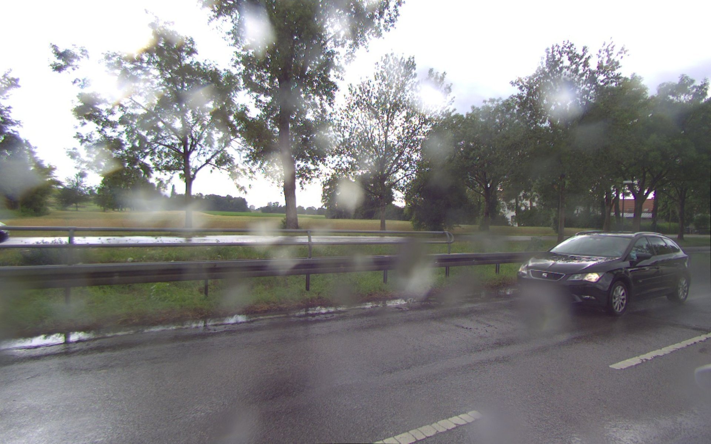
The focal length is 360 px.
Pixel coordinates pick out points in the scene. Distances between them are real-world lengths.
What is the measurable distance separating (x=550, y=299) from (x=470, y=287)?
1799 millimetres

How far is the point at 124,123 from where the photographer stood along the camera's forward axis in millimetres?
17958

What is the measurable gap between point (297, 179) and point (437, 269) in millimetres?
17631

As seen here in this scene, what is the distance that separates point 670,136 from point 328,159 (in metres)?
26.7

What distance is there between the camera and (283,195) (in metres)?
25.7

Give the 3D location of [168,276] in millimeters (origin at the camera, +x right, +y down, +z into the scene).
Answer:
(-3142, 822, 6035)

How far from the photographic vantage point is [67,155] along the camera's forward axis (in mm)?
16668

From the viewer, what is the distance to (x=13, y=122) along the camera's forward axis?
24.8 metres

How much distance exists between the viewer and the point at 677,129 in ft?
93.2

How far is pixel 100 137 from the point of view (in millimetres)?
17264

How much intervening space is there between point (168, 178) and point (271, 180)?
21.7ft

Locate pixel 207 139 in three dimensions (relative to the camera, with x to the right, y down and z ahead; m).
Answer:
(-8.74, -4.75, 21.22)

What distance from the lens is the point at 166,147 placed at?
798 inches

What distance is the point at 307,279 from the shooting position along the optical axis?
8.69m

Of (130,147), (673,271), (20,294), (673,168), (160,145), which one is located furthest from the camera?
(673,168)

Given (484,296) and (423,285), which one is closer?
(423,285)

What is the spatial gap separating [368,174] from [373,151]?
367 cm

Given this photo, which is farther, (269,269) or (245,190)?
(245,190)

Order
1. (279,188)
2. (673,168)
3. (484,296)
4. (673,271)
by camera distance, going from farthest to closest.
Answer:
(673,168), (279,188), (484,296), (673,271)

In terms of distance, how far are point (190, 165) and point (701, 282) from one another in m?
25.0

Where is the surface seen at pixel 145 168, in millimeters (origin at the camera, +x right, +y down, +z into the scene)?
(-11499, -2929, 19703)

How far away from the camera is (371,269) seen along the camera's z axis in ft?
32.1

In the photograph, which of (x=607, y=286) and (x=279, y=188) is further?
(x=279, y=188)
